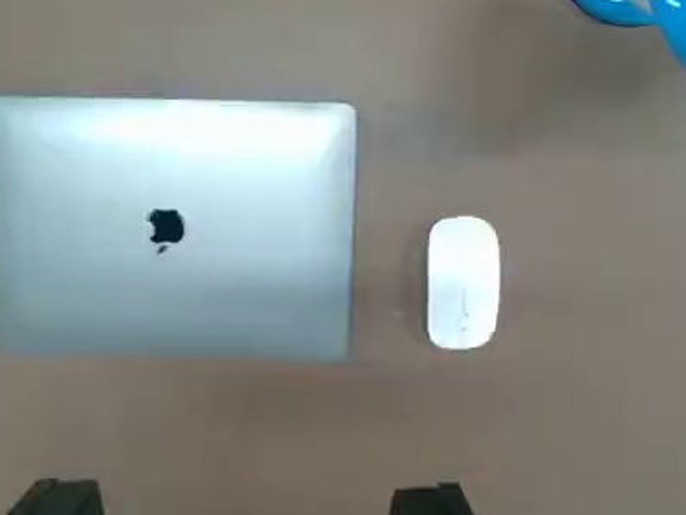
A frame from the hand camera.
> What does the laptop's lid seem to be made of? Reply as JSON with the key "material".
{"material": "metal"}
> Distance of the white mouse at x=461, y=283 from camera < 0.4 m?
no
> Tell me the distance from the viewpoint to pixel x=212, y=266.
about 0.558 m
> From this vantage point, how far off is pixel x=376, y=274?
about 0.575 m
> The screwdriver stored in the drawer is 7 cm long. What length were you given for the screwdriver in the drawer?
7 cm
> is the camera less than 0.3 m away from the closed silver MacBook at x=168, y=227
no
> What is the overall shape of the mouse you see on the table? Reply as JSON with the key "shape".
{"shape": "rounded oblong"}
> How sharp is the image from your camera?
The image is a little soft and blurry, with fine detail lost.
